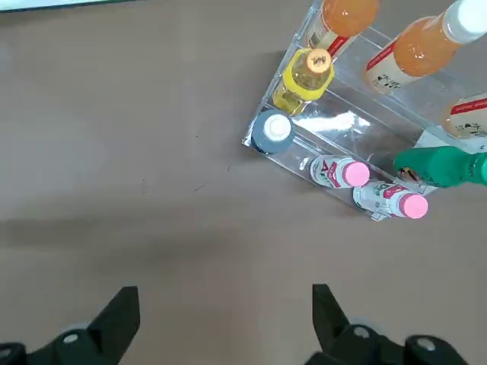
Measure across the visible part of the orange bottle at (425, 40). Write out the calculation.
Actual size ≈ 6.0 cm
Endpoints: (412, 23), (445, 65)
Size in the image = √((445 − 412)² + (65 − 23)²) = 53 px
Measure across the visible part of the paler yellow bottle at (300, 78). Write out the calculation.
Actual size ≈ 5.9 cm
Endpoints: (285, 69), (324, 92)
Size in the image = √((324 − 285)² + (92 − 69)²) = 45 px
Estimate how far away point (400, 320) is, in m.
0.683
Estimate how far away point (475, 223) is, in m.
0.666
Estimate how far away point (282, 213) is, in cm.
66.5
